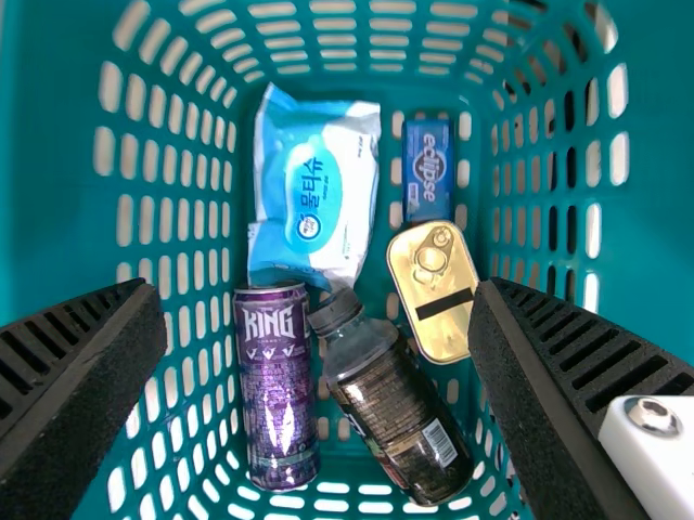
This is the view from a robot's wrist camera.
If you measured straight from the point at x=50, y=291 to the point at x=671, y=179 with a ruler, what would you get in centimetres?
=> 24.2 centimetres
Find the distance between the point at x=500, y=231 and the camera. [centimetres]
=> 30.3 centimetres
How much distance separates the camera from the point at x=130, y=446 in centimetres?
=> 21.9 centimetres
